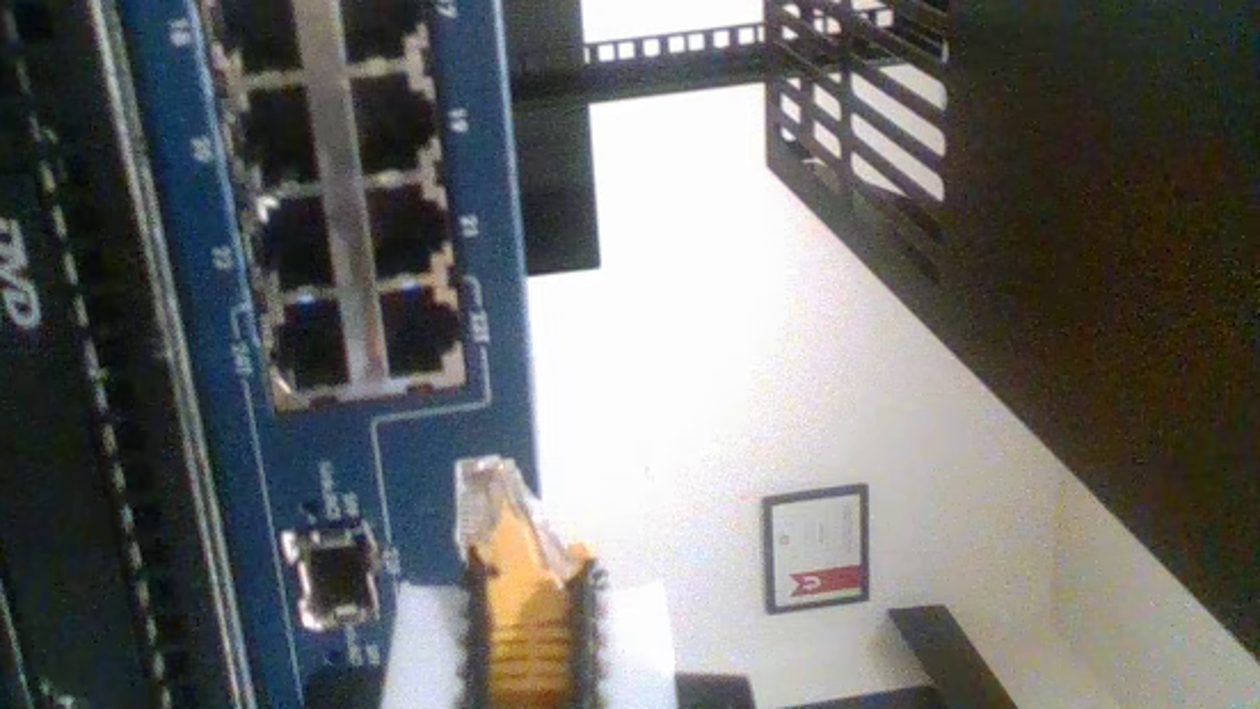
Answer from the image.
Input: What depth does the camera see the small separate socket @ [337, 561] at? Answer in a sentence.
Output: That's 0.195 m.
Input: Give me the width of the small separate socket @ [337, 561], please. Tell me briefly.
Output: Maybe 0.012 m.
